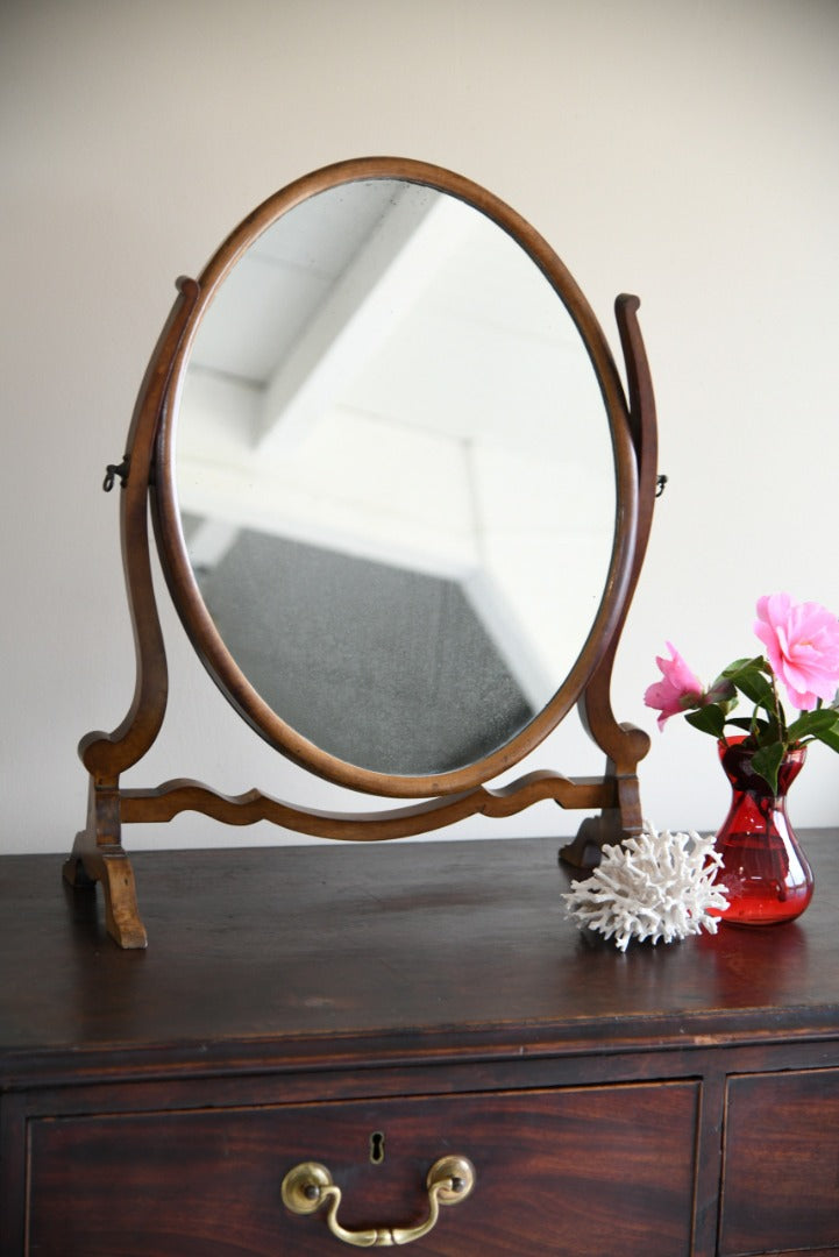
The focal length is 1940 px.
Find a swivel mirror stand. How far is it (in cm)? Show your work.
Position in the image: (447, 787)
Edges: (114, 938), (623, 297)
Apparent size = √((623 − 114)² + (938 − 297)²) = 819 px
Real size ≈ 61.9 cm
Distance from the camera = focal length × real size ÷ apparent size = 1940 × 61.9 ÷ 819 = 146.6 cm
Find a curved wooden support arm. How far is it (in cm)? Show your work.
Position in the image: (140, 562)
Edges: (113, 781), (180, 279)
Apparent size = √((180 − 113)² + (781 − 279)²) = 506 px
Real size ≈ 36.8 cm
Distance from the camera = focal length × real size ÷ apparent size = 1940 × 36.8 ÷ 506 = 141.1 cm
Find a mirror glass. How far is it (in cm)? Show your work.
Position in the image: (395, 475)
Edges: (364, 184), (429, 772)
Apparent size = √((429 − 364)² + (772 − 184)²) = 592 px
Real size ≈ 44.7 cm
Distance from the camera = focal length × real size ÷ apparent size = 1940 × 44.7 ÷ 592 = 146.5 cm
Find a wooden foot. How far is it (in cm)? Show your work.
Position in the image: (112, 888)
Edges: (79, 833), (142, 946)
Apparent size = √((142 − 79)² + (946 − 833)²) = 129 px
Real size ≈ 9.2 cm
Distance from the camera = focal length × real size ÷ apparent size = 1940 × 9.2 ÷ 129 = 138.4 cm
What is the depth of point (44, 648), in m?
1.627
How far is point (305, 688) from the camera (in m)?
1.439
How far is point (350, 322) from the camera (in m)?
1.460
